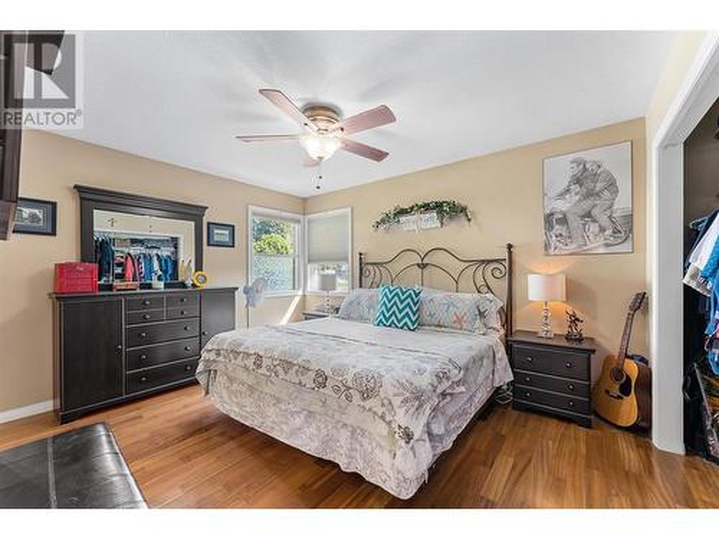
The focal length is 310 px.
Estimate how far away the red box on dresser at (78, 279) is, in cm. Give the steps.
Edges: (54, 277), (98, 277)
Actual size ≈ 38.2 cm
Apparent size = 98 - 54 = 44 px
Distance from the camera = focal length × actual size / apparent size = 310 × 38.2 / 44 = 269.1 cm
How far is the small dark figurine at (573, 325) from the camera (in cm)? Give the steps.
Edges: (574, 310), (574, 341)
Actual size ≈ 28.2 cm
Apparent size = 341 - 310 = 31 px
Distance from the camera = focal length × actual size / apparent size = 310 × 28.2 / 31 = 282.0 cm
